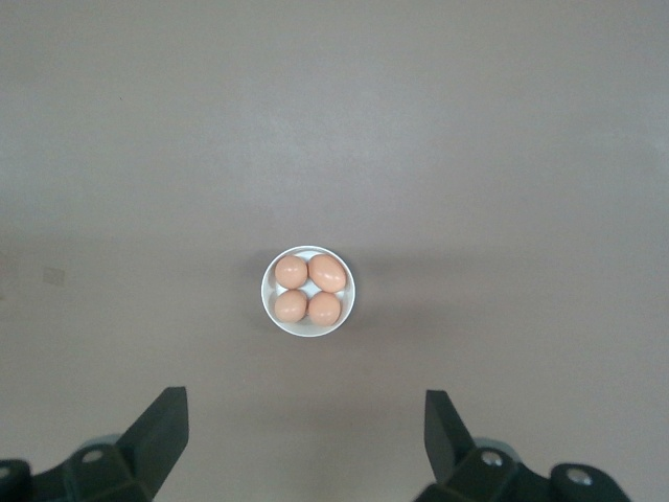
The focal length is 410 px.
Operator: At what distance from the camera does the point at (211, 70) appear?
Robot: Around 0.522 meters
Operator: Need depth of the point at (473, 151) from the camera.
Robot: Around 0.537 meters
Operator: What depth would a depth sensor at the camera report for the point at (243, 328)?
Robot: Around 0.572 meters
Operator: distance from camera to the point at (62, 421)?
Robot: Around 0.593 meters
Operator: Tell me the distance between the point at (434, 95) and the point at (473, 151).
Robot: Around 0.089 meters
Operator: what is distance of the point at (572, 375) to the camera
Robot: Around 0.582 meters
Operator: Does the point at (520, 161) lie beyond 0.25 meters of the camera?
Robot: Yep
